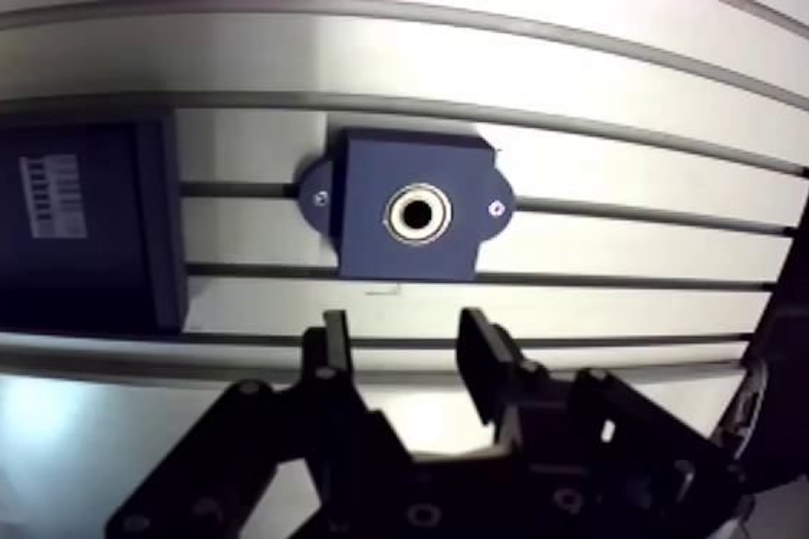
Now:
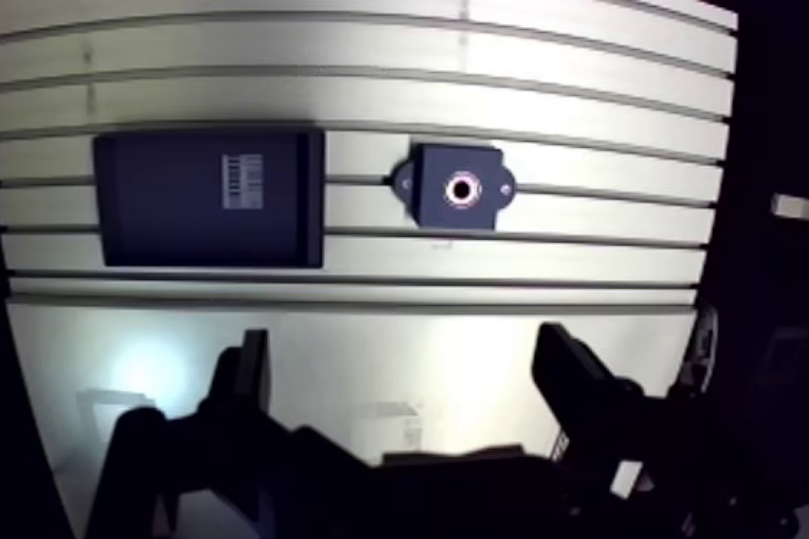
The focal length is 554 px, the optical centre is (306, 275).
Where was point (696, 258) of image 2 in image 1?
[756, 301]
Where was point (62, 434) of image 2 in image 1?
out of view
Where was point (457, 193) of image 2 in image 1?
[409, 220]
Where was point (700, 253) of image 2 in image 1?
[762, 295]
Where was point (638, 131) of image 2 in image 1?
[709, 120]
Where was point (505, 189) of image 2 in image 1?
[495, 207]
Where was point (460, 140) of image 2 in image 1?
[419, 121]
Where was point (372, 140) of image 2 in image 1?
[263, 122]
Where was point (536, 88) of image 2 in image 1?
[557, 37]
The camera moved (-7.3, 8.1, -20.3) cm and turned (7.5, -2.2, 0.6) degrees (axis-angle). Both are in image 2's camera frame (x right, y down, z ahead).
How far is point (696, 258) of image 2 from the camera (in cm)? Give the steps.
Match in image 1: (756, 301)
Lens distortion: too large to triangulate
Depth ≈ 52.4 cm
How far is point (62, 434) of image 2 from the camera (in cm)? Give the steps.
Match in image 1: out of view, so can't triangulate
Depth ≈ 60.8 cm
